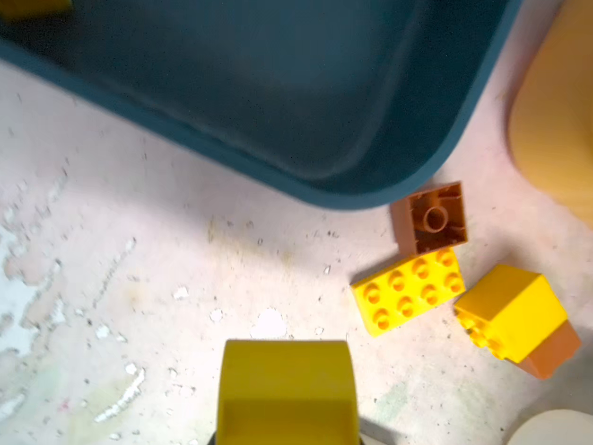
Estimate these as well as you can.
Between the yellow brick at [287, 419] and the brown lego at [429, 214], which would min() with key set to pixel x return, the yellow brick at [287, 419] or the brown lego at [429, 214]?
=> The yellow brick.
If someone viewed this photo upside down, would the brown lego at [429, 214] look lower than the yellow brick at [287, 419] to them?
=> Yes.
The yellow lego at [419, 283] would fall on which page of a book spread, left or right, if the image is printed mirrored?
=> Left.
